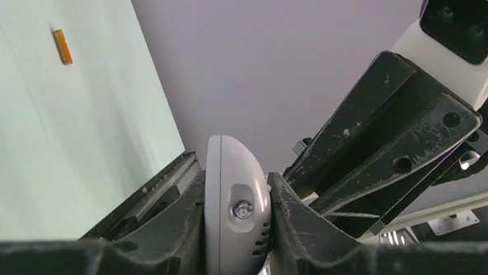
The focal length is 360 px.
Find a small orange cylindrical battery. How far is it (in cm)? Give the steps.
Location: (59, 36)
Opposite edges: (57, 29), (68, 64)
Size in the image = sqrt((68 - 57)^2 + (64 - 29)^2) = 37 px
True size: about 4.5 cm
Distance from the camera = focal length * true size / size in the image = 360 * 4.5 / 37 = 43.8 cm
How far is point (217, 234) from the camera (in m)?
0.094
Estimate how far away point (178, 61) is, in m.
0.818
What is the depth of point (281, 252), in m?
0.091
